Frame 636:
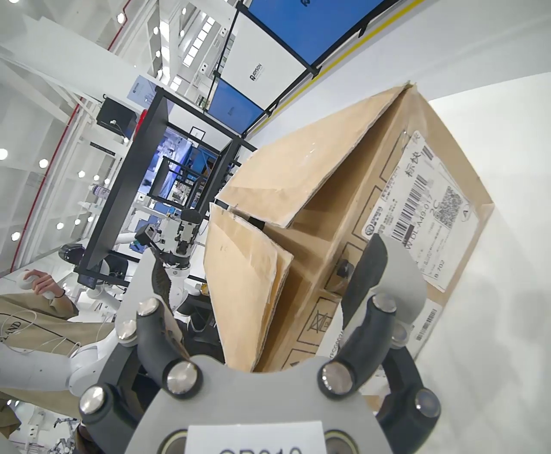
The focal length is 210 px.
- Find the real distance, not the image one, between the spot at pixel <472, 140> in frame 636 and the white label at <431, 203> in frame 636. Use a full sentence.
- The distance separating the spot at pixel <472, 140> in frame 636 and the white label at <431, 203> in frame 636 is roughly 6.0 inches.
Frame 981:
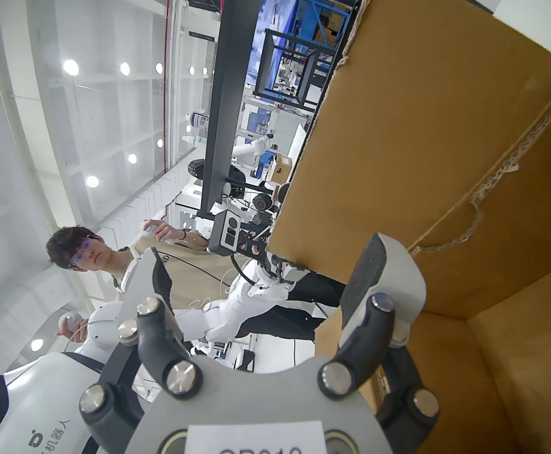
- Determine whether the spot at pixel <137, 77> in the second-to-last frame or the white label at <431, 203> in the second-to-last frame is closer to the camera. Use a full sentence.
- Of the spot at pixel <137, 77> in the second-to-last frame and the white label at <431, 203> in the second-to-last frame, the camera is closer to the white label at <431, 203> in the second-to-last frame.
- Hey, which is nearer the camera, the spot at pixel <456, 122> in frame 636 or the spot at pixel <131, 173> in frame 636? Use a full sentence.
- The nearer to the camera, of the spot at pixel <456, 122> in frame 636 and the spot at pixel <131, 173> in frame 636, is the spot at pixel <456, 122> in frame 636.
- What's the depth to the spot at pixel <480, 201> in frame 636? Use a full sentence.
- The estimated depth of the spot at pixel <480, 201> in frame 636 from the camera is 7.4 inches.
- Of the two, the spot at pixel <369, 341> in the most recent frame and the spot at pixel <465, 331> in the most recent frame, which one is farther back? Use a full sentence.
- Of the pair the spot at pixel <369, 341> in the most recent frame and the spot at pixel <465, 331> in the most recent frame, the one farther out is the spot at pixel <465, 331> in the most recent frame.
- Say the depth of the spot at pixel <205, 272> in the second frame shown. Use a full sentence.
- From the lens, the spot at pixel <205, 272> in the second frame shown is about 33.2 inches away.
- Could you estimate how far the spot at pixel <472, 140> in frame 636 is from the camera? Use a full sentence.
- The spot at pixel <472, 140> in frame 636 lies at roughly 9.0 inches from the camera.
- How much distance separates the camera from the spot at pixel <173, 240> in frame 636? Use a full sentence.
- The spot at pixel <173, 240> in frame 636 has a depth from the camera of 21.9 inches.
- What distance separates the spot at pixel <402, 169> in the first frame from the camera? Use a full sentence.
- Judging by eye, the spot at pixel <402, 169> in the first frame is 5.6 inches from the camera.
